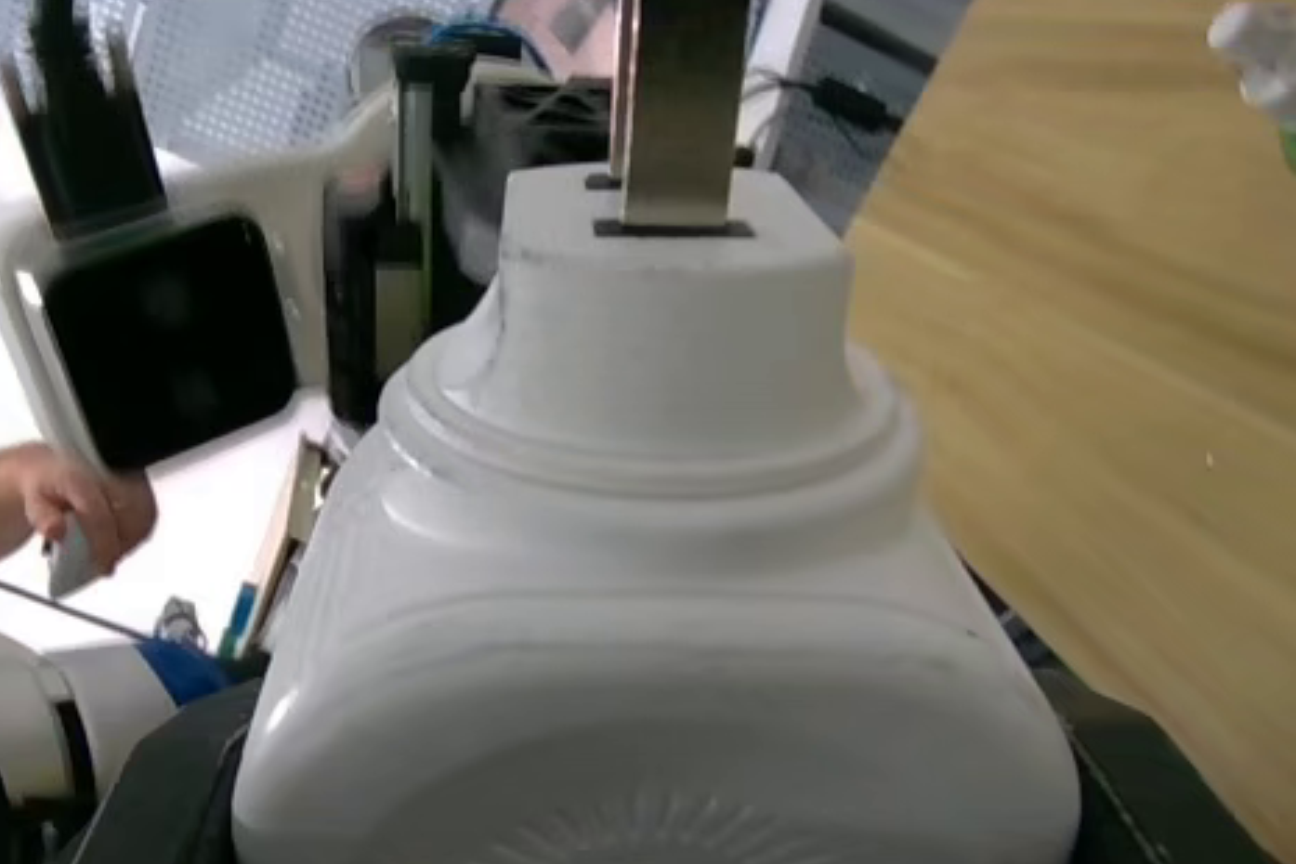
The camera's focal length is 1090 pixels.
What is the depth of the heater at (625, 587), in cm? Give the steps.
True size ≈ 4.7 cm
Opposite edges: (246, 739), (917, 472)
Size in the image = √((917 − 246)² + (739 − 472)²) = 722 px
Distance from the camera = focal length × true size ÷ size in the image = 1090 × 4.7 ÷ 722 = 7.1 cm
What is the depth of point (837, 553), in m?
0.069
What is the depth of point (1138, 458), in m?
0.410
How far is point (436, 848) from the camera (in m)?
0.070
